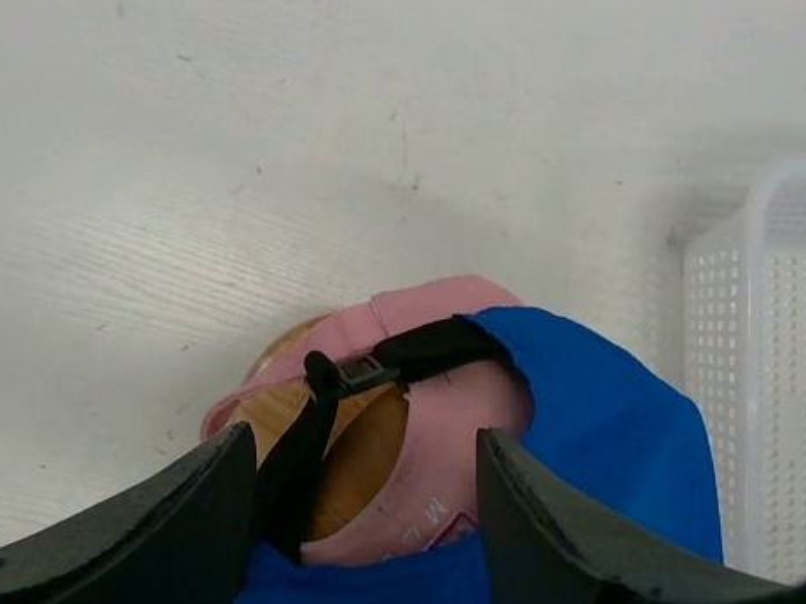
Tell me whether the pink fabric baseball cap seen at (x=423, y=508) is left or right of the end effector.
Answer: right
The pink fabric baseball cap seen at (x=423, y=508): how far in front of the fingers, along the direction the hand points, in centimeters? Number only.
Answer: 0.8
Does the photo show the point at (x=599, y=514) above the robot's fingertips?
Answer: no
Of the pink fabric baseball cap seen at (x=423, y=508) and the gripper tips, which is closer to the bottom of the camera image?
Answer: the pink fabric baseball cap seen at (x=423, y=508)
